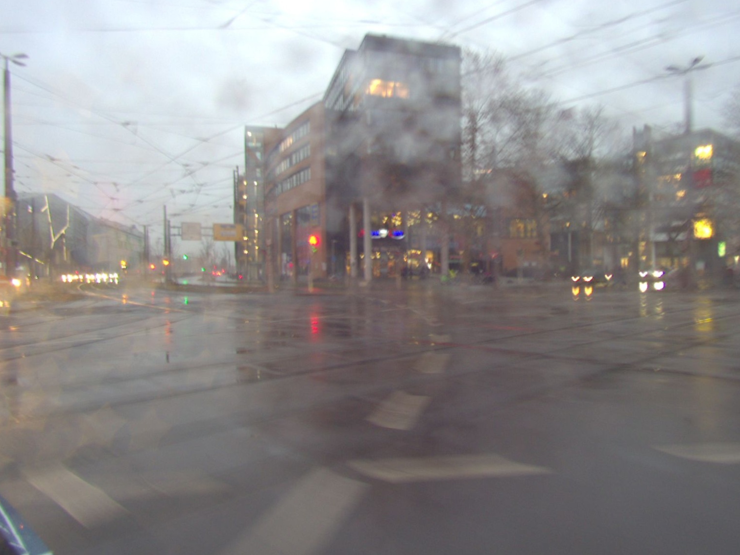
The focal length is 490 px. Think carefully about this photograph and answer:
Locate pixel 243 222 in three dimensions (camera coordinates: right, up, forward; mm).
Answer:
(-16249, 6917, 63681)

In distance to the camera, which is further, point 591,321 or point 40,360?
point 591,321

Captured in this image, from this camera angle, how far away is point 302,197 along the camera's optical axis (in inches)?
2729

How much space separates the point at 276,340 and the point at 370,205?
47.3 meters

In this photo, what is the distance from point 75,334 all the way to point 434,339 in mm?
8873

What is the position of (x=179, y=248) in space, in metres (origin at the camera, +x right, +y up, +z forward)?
(-23.06, 3.43, 60.29)

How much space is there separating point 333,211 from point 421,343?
60.2 meters

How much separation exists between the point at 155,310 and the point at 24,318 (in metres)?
5.77

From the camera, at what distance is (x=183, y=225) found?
2369 inches

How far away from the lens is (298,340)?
33.0 feet

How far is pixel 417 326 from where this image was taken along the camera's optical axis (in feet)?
39.3

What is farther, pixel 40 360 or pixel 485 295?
pixel 485 295

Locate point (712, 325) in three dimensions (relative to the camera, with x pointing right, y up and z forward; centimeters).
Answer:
(765, -104, 1060)

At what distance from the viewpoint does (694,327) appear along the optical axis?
34.8ft

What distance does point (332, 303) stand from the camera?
68.3 feet

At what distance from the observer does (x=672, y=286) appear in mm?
27837

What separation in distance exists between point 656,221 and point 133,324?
257 ft

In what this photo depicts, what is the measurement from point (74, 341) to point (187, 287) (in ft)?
115

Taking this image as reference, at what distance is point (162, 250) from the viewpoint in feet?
194

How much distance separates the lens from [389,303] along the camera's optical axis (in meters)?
20.4

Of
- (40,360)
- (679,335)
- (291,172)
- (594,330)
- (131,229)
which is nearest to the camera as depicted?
(40,360)

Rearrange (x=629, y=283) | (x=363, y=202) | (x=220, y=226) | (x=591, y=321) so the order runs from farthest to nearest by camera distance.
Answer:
1. (x=220, y=226)
2. (x=363, y=202)
3. (x=629, y=283)
4. (x=591, y=321)

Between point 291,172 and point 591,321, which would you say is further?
point 291,172
